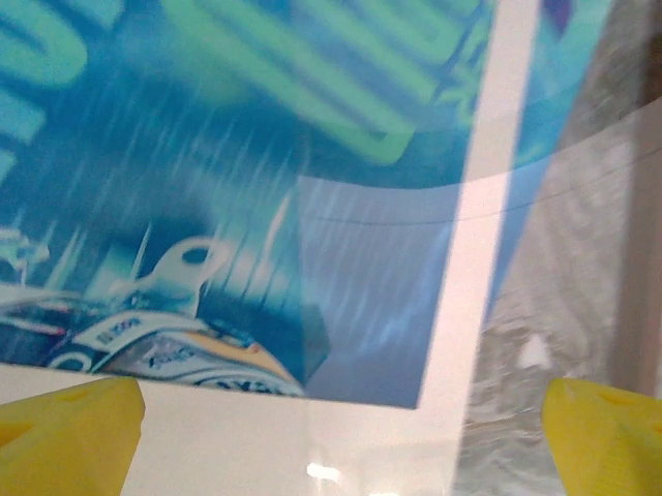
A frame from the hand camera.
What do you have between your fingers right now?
Nothing; the gripper is open and empty.

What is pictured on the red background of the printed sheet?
The sheet's background is blue, not red.

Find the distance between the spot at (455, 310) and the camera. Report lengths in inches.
6.9 inches.

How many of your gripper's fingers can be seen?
Two.

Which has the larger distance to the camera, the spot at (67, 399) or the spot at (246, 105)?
The spot at (246, 105) is farther.

